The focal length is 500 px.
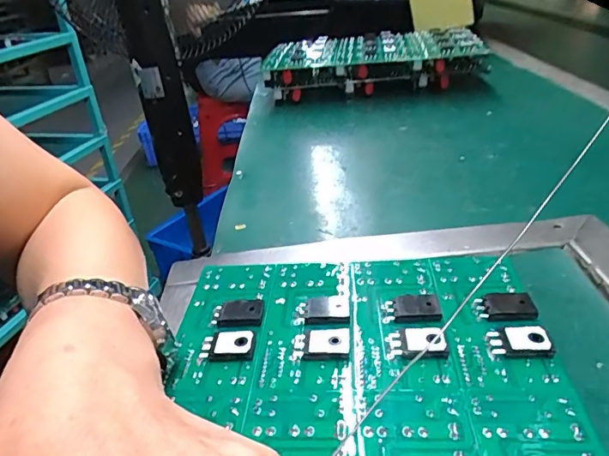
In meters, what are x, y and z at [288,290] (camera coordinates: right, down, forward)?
(-0.009, 0.034, 0.274)

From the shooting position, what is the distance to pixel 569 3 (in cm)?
142.0

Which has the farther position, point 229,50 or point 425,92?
point 229,50

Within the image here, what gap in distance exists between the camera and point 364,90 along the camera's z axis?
67.0cm

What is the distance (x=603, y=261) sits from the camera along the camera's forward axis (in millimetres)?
302

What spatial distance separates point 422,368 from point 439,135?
1.178 ft

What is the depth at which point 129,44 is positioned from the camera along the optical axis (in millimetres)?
767

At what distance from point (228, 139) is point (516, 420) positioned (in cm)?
279.4

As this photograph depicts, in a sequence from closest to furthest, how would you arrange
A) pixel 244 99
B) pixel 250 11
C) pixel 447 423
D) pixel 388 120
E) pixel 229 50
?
pixel 447 423, pixel 388 120, pixel 250 11, pixel 229 50, pixel 244 99

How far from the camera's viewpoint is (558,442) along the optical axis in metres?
0.18

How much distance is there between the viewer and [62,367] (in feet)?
0.50

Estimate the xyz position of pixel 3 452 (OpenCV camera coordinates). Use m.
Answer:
(-0.078, 0.058, 0.128)

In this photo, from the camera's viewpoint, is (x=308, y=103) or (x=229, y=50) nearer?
(x=308, y=103)

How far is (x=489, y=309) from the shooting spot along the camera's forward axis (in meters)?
0.24

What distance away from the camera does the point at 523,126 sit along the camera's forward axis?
532 millimetres

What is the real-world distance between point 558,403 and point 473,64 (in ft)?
1.81

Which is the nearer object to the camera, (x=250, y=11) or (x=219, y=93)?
(x=250, y=11)

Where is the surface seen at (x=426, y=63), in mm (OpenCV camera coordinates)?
(155, -209, 628)

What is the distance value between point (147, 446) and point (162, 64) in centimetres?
73.3

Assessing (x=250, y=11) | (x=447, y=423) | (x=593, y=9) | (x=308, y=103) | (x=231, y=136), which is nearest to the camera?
(x=447, y=423)

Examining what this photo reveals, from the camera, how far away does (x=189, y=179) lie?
886 millimetres

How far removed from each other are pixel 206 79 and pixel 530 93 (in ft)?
6.04

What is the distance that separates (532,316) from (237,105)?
83.15 inches
